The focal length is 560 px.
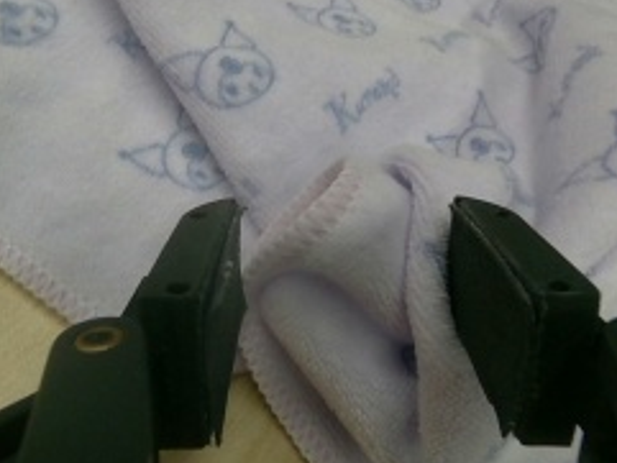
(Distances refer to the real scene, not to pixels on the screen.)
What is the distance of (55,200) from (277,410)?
0.064m

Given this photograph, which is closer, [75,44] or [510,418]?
[510,418]

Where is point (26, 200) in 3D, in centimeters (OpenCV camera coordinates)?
(-5.9, -0.6, 11.4)

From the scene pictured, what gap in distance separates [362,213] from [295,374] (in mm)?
33

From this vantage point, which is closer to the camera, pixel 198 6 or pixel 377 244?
pixel 377 244

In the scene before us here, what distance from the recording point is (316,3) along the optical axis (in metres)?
0.163

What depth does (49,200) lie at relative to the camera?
0.382 feet

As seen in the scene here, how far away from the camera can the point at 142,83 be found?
130mm

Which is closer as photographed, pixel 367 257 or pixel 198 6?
pixel 367 257

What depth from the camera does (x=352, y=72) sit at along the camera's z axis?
5.43 inches

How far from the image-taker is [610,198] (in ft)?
0.414

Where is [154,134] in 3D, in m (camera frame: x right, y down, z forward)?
(-0.035, -0.022, 0.126)

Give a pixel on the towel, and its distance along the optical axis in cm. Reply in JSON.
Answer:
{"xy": [300, 42], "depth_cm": 14.2}

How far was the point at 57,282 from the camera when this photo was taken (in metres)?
0.108

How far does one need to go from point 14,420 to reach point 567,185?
0.122m

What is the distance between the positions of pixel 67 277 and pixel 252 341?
0.128 feet

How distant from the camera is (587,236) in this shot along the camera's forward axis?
120mm

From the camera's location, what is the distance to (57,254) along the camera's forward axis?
111mm
